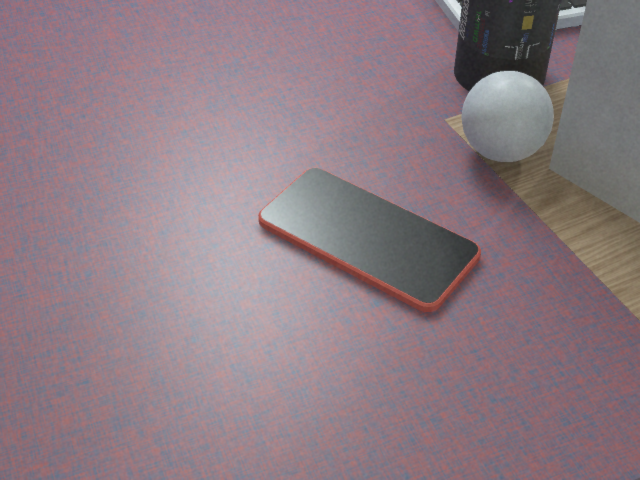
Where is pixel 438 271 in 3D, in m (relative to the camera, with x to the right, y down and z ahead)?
(0.078, 0.021, 0.638)

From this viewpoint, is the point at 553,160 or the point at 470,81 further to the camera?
the point at 470,81

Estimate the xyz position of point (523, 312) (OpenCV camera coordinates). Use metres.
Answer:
(0.131, 0.047, 0.624)

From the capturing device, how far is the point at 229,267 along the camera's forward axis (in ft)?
2.136

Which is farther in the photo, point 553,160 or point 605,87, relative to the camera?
point 553,160

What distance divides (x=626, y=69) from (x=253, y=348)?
0.983 ft

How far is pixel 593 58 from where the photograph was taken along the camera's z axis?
64.3 centimetres

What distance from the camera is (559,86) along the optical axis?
797mm

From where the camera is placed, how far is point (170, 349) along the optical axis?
23.67 inches

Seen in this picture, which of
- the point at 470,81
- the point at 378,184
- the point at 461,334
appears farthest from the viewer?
the point at 470,81

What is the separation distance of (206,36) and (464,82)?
0.230 meters

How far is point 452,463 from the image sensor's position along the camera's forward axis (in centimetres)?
54.5

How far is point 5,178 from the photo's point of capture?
28.09 inches

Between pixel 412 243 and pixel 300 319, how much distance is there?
0.097m

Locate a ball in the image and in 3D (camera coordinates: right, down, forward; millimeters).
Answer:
(507, 116), at (132, -87, 682)

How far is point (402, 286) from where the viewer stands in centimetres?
62.9

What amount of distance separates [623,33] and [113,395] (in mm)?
389

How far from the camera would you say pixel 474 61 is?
30.32 inches
